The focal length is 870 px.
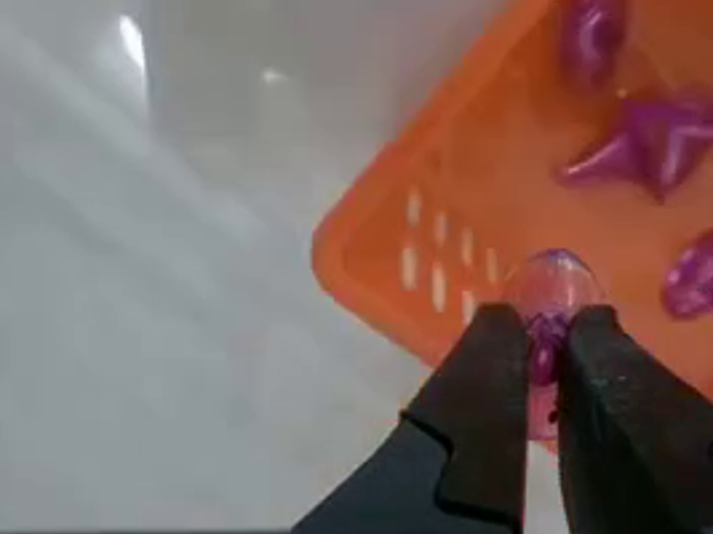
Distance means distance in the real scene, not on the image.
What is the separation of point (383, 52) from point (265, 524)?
0.396 ft

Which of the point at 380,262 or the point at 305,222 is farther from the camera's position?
the point at 305,222

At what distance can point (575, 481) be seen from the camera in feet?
0.303

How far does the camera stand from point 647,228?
0.624 ft

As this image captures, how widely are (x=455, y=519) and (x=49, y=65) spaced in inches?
5.97

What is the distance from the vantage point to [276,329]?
8.09 inches

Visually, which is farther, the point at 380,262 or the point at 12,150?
the point at 12,150

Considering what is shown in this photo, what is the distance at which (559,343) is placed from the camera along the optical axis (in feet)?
0.319

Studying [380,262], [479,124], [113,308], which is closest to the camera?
[380,262]

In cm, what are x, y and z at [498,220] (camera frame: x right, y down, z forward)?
(3.2, -1.0, 19.0)

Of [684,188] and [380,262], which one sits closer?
[380,262]

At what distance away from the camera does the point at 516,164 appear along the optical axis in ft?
0.608

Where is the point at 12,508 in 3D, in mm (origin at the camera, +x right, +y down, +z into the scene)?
(-80, 57, 223)

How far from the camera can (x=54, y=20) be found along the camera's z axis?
180 mm

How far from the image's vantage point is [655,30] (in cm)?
17.4

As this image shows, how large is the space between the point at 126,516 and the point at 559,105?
143 mm

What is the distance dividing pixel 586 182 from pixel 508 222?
19mm

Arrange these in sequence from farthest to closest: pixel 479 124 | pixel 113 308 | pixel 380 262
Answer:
pixel 113 308
pixel 479 124
pixel 380 262

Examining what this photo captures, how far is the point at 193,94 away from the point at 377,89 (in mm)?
38

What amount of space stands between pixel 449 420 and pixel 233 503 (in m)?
0.158

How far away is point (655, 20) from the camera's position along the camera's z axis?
0.173 m

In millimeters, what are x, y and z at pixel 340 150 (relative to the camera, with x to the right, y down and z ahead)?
(-3, -25, 189)

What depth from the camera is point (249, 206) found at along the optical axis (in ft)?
0.637
